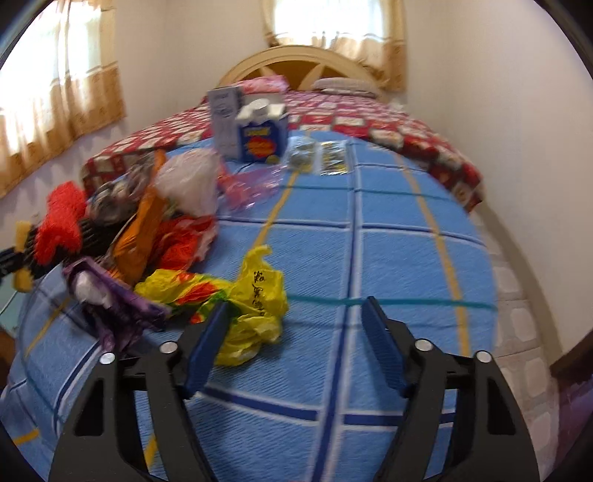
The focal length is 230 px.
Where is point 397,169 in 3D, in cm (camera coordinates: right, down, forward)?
(15.2, -10.8, 29.8)

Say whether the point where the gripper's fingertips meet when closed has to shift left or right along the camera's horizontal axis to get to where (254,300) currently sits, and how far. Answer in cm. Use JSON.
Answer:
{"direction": "left", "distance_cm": 2.0}

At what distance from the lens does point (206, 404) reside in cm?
8.8

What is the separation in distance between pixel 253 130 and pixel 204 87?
2.688m

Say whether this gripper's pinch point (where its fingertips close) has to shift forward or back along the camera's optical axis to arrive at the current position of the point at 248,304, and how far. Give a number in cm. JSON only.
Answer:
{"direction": "back", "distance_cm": 2.2}

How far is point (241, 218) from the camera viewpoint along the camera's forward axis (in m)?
0.224

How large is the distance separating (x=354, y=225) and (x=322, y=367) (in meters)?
0.132

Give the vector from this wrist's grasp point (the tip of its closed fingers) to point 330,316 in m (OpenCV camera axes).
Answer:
(0.021, 0.008, 0.004)

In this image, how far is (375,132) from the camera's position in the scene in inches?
20.67

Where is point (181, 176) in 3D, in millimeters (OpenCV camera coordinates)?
(-88, -52, 159)

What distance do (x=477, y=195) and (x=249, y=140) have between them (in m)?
0.670

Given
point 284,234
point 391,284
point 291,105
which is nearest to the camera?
point 391,284

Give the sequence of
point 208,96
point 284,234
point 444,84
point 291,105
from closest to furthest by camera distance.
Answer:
point 284,234
point 208,96
point 291,105
point 444,84

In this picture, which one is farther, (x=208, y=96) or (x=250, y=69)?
(x=250, y=69)

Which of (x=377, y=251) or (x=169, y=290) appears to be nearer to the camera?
(x=169, y=290)

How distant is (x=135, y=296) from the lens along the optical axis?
0.320 feet

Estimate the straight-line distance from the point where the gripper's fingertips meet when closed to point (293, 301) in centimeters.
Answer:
1.5

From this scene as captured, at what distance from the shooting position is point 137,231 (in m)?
0.138

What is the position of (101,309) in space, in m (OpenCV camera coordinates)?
(-0.102, 0.035, 0.086)

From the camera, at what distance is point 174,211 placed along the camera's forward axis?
0.594 ft

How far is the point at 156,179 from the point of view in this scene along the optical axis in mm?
157

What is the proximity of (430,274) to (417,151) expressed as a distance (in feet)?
1.570

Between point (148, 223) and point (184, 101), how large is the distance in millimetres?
3032

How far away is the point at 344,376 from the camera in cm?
10.0

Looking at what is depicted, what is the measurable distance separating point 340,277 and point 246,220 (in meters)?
0.111

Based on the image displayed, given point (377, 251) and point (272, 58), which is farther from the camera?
point (272, 58)

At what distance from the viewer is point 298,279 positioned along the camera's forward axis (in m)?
0.159
